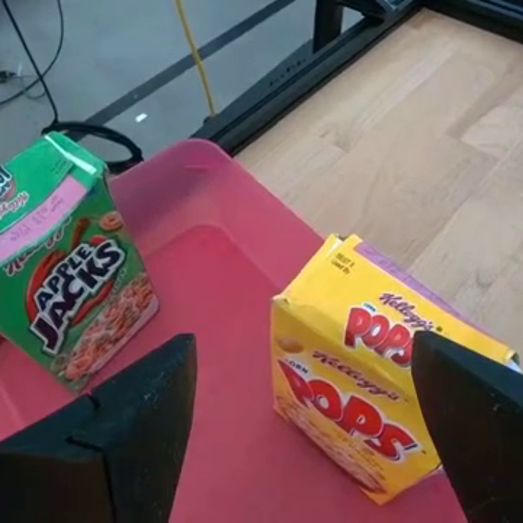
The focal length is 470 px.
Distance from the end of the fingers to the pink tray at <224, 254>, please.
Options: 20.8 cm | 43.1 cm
20.8 cm
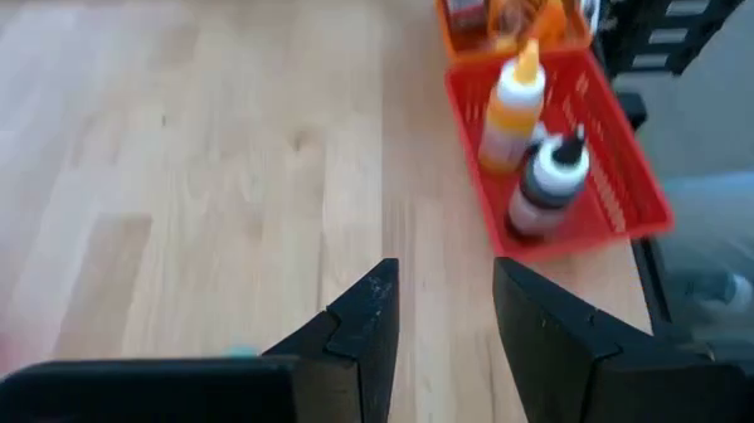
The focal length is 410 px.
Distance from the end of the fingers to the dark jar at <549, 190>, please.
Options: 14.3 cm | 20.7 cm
14.3 cm
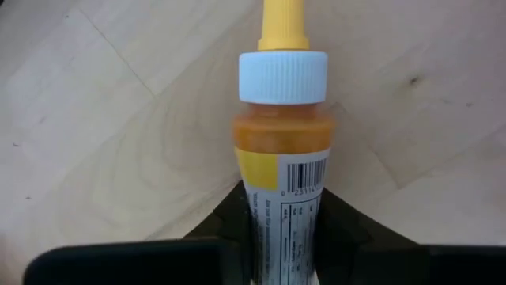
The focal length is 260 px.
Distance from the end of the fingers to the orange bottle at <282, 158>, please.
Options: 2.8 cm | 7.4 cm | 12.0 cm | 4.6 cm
4.6 cm
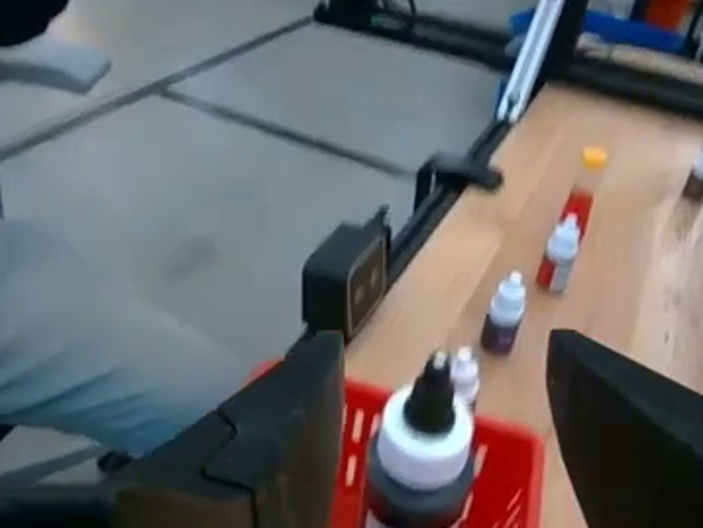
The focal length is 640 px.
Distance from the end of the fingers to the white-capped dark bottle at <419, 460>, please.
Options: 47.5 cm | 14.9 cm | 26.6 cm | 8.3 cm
8.3 cm
